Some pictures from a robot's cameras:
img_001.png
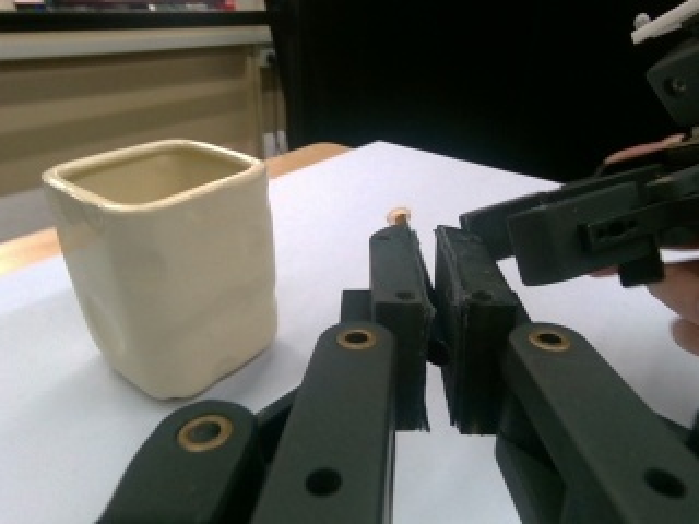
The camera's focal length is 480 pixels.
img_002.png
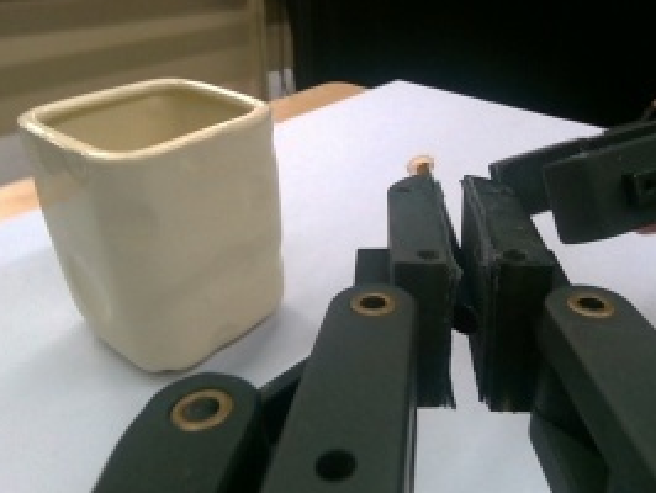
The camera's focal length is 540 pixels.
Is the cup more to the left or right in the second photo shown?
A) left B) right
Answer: A
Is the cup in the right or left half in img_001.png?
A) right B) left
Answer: B
